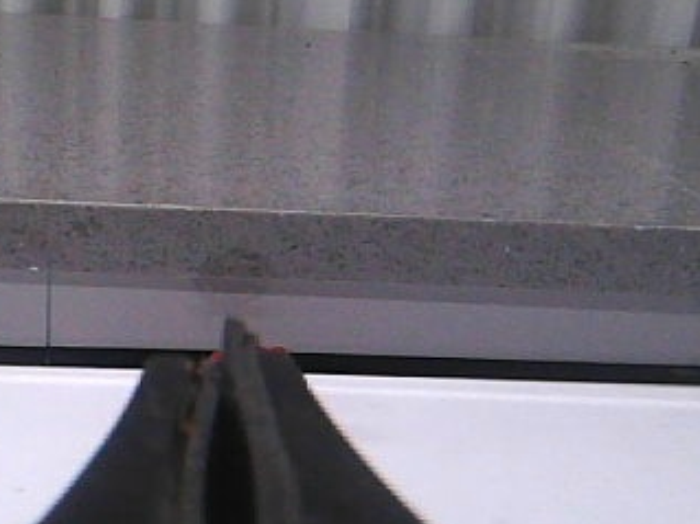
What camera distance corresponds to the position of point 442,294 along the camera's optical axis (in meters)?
0.612

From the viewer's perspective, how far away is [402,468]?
53.2 cm

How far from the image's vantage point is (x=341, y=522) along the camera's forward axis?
0.085 metres

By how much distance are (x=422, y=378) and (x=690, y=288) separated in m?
0.152

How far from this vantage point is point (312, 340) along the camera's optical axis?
618 mm

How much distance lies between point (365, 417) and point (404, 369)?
0.066 meters

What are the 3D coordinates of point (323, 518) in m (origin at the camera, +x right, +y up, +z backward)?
(-0.002, -0.020, -0.086)

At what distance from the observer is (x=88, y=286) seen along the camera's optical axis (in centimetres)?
58.2

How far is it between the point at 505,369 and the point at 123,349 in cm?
21.8

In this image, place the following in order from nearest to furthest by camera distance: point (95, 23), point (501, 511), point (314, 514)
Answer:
1. point (314, 514)
2. point (501, 511)
3. point (95, 23)

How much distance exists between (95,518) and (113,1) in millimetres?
1002

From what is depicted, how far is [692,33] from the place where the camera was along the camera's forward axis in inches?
44.85

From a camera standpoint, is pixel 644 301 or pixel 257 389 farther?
pixel 644 301

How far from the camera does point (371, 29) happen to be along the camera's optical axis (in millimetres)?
1112

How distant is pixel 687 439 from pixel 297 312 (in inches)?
8.19

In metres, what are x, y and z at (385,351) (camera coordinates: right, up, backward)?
(0.019, -0.051, -0.627)

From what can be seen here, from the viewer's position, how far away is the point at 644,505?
0.523m

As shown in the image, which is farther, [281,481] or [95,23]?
[95,23]

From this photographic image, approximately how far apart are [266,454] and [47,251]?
1.619 ft

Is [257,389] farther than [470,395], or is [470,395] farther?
[470,395]

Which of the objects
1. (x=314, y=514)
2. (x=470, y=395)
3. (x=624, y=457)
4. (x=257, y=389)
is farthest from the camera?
(x=470, y=395)

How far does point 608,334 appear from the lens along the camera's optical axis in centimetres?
63.7

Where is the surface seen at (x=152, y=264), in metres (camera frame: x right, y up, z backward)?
(-0.107, -0.002, -0.579)
